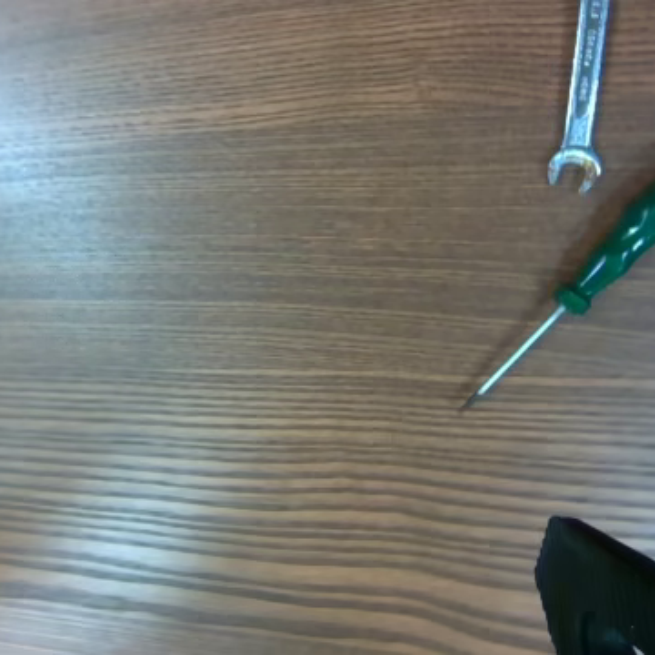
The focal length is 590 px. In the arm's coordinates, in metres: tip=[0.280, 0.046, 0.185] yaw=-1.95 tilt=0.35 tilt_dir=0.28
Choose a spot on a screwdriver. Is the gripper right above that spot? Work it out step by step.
Screwdriver: at (654, 217)
Where the gripper would land: (344, 338)
Error right in the image ≈ 0.122 m
Error up in the image ≈ 0.057 m
Image right, in the arm's axes = (cos(yaw), sin(yaw)) = (cos(-1.95), sin(-1.95)) = (-0.370, -0.929)
Image up, in the arm's axes = (-sin(yaw), cos(yaw)) = (0.929, -0.370)
Move = error right × image right + error up × image up = 0.122 × (-0.370, -0.929) + 0.057 × (0.929, -0.370) = (0.008, -0.134) m
New position = tip + move = (0.280, 0.046) + (0.008, -0.134) = (0.288, -0.088) m
Distance to move = √(0.008² + (-0.134)²) = 0.134 m
Lined up (within 0.02 m)? 0.134 ≥ 0.02, so no
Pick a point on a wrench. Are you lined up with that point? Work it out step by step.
Wrench: at (577, 155)
Where the gripper would land: (344, 338)
Error right in the image ≈ 0.096 m
Error up in the image ≈ 0.083 m
Image right, in the arm's axes = (cos(yaw), sin(yaw)) = (cos(-1.95), sin(-1.95)) = (-0.370, -0.929)
Image up, in the arm's axes = (-sin(yaw), cos(yaw)) = (0.929, -0.370)
Move = error right × image right + error up × image up = 0.096 × (-0.370, -0.929) + 0.083 × (0.929, -0.370) = (0.042, -0.120) m
New position = tip + move = (0.280, 0.046) + (0.042, -0.120) = (0.322, -0.074) m
Distance to move = √(0.042² + (-0.120)²) = 0.127 m
Lined up (within 0.02 m)? 0.127 ≥ 0.02, so no
